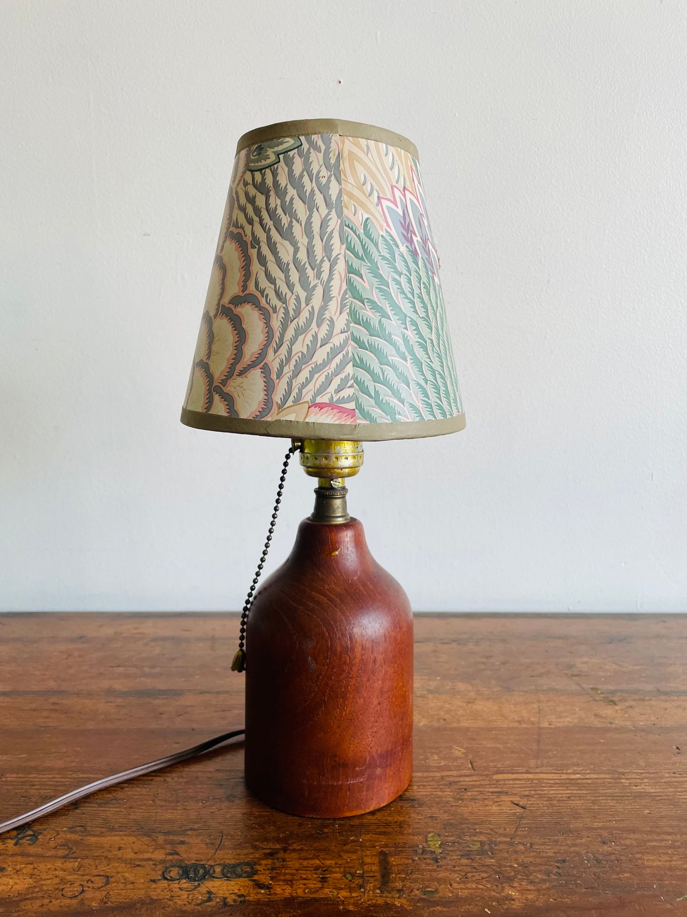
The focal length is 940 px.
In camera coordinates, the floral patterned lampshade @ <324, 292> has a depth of 46 centimetres.
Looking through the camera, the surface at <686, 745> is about 59 centimetres away.
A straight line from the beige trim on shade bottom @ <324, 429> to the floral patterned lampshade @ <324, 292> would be 7 centimetres long.
